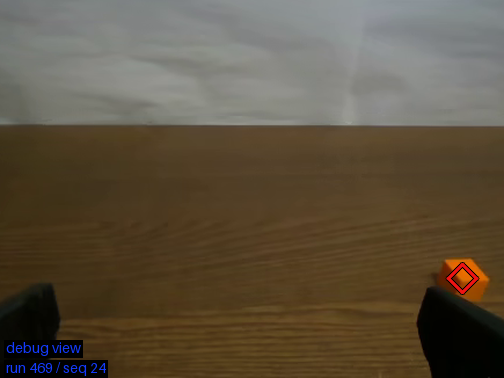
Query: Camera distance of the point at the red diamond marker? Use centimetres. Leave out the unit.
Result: 31.5
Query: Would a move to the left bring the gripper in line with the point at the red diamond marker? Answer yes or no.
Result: No.
